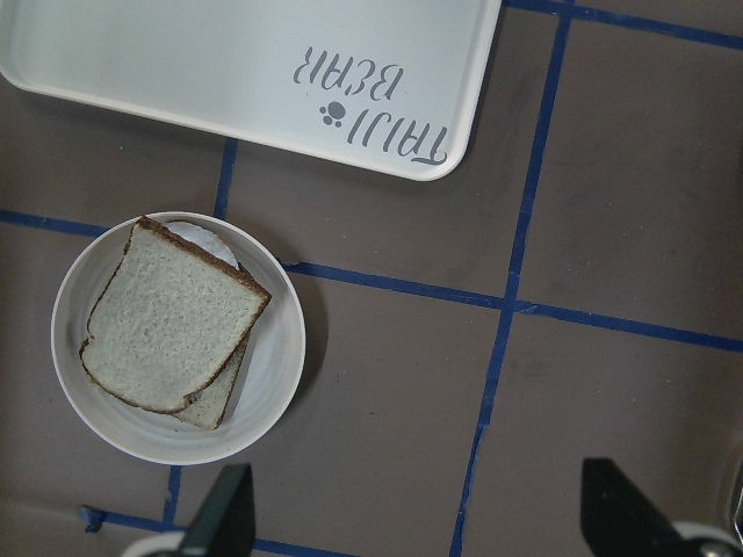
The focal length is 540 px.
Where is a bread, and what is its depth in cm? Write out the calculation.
Location: (174, 313)
Opposite edges: (103, 290), (229, 362)
Size in the image = √((229 - 103)² + (362 - 290)²) = 145 px
Physical size ≈ 10.5 cm
Distance = focal length × physical size / size in the image = 540 × 10.5 / 145 = 39.1 cm
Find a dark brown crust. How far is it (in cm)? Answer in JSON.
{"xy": [244, 277], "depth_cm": 39.9}
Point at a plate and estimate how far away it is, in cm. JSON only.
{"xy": [156, 438], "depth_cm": 43.7}
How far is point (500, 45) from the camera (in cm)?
42.7
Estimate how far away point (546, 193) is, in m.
0.44
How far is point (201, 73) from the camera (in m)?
0.43
